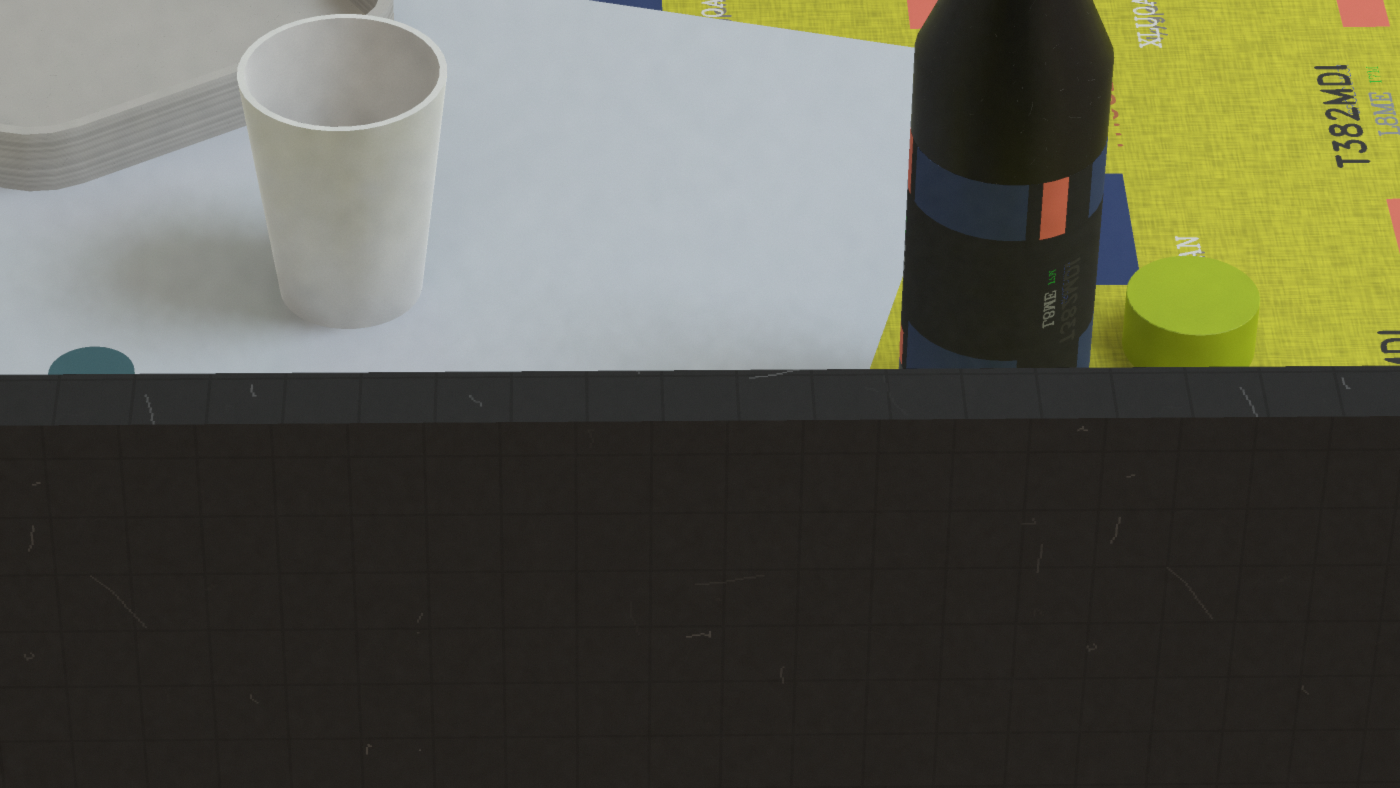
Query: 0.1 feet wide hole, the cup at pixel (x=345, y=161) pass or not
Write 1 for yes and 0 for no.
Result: 0
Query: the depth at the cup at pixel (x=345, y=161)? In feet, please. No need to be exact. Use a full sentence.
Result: In this image, the depth of the cup at pixel (x=345, y=161) is roughly 6 feet.
